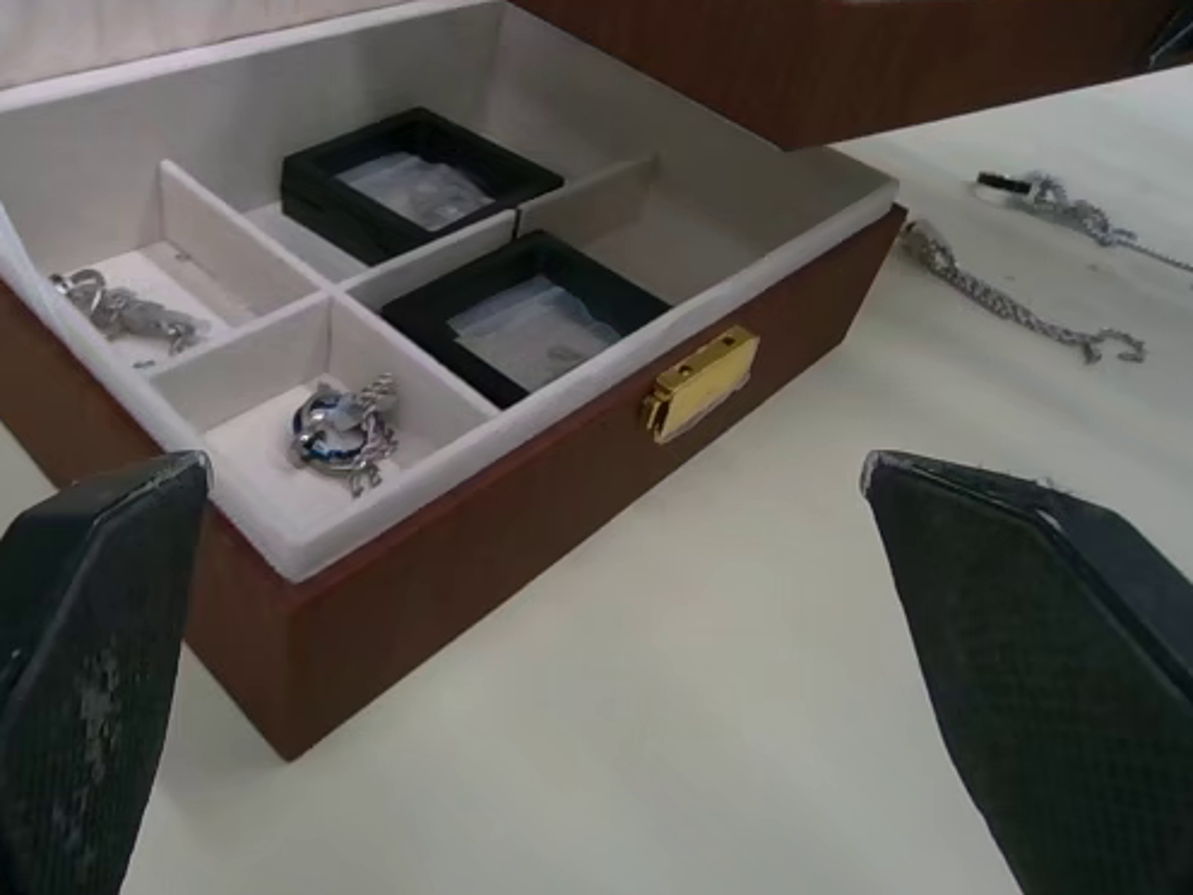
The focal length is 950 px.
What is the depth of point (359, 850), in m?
0.169
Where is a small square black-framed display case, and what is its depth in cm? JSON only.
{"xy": [321, 200], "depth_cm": 30.1}
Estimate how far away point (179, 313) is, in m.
0.262
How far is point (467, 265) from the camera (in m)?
0.275
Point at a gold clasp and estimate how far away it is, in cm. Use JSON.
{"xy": [689, 390], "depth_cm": 20.7}
